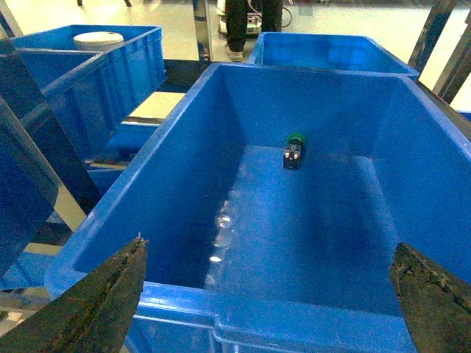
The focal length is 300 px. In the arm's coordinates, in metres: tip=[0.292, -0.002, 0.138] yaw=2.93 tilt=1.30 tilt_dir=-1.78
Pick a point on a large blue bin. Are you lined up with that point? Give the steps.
Large blue bin: pixel (309, 323)
Where the gripper would land if lowered straight down: (258, 330)
Gap right in the picture ≈ 0.029 m
Gap up in the picture ≈ 0.004 m
Picture right, in the arm's axes = (cos(yaw), sin(yaw)) = (cos(2.93), sin(2.93)) = (-0.978, 0.210)
Picture up, in the arm's axes = (-sin(yaw), cos(yaw)) = (-0.210, -0.978)
Move = gap right · picture right + gap up · picture up = 0.029 · (-0.978, 0.210) + 0.004 · (-0.210, -0.978) = (-0.029, 0.002) m
Target = tip + move = (0.292, -0.002) + (-0.029, 0.002) = (0.263, 0.000) m
Distance to move = √((-0.029)² + 0.002²) = 0.029 m
Lined up (within 0.02 m)? 0.029 ≥ 0.02, so no
